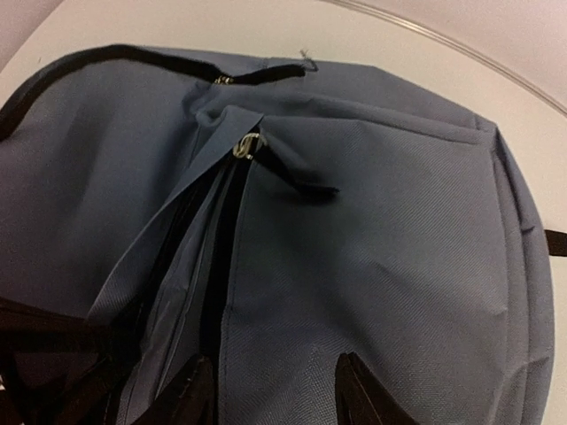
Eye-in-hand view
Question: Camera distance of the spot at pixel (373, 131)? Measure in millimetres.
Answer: About 168 mm.

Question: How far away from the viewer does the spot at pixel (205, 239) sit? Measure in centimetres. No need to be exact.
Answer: I'd estimate 14 cm.

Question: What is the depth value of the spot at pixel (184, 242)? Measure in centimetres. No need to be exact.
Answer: About 14 cm.

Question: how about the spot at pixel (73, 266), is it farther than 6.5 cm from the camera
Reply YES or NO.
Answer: YES.

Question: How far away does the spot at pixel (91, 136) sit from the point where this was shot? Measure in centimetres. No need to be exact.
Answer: It's 16 cm away.

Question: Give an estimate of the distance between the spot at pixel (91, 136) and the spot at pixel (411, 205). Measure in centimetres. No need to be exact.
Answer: My estimate is 19 cm.

